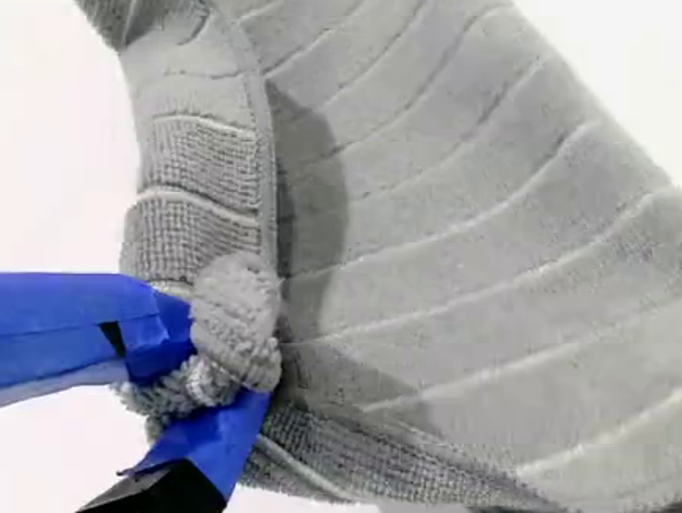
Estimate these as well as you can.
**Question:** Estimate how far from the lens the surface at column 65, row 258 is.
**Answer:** 39.3cm.

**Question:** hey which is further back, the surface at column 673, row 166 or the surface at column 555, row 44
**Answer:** The surface at column 555, row 44.

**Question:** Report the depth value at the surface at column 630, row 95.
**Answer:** 18.9cm.

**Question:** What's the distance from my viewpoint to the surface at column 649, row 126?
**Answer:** 18.2cm.

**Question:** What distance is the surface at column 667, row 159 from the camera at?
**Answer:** 17.7cm.

